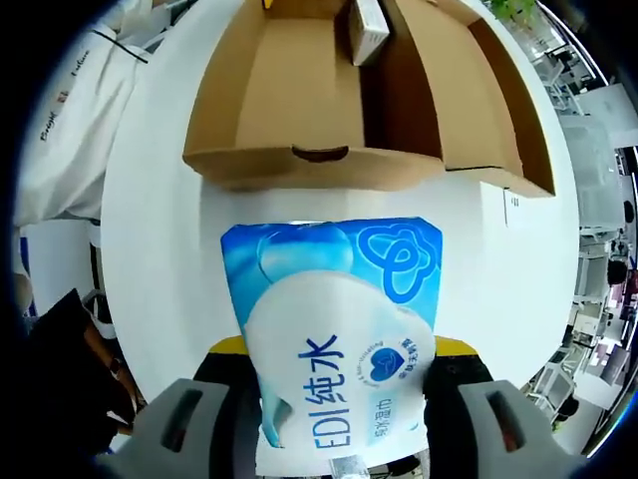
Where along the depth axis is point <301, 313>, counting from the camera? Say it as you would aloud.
sixty-two millimetres
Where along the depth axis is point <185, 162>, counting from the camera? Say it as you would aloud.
eighty-nine millimetres
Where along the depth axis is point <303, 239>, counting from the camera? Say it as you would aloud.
seventy-five millimetres
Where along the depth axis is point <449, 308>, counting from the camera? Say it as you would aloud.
two hundred twenty-two millimetres
